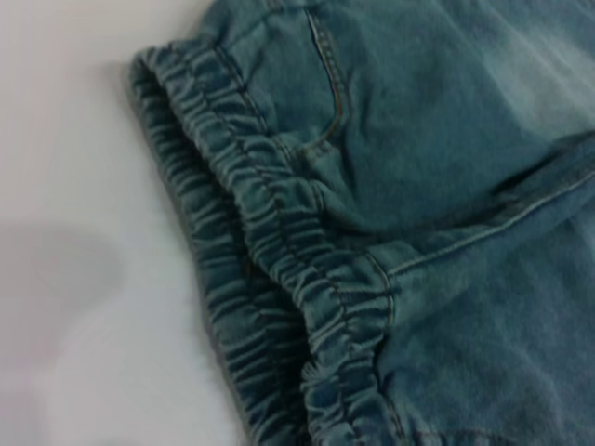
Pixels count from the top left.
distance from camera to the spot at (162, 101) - 252 millimeters
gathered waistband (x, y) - (278, 242)
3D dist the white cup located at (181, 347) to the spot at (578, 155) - White cup not visible
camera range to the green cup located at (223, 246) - No green cup in view
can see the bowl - Nope
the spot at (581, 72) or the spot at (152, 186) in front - The spot at (152, 186)
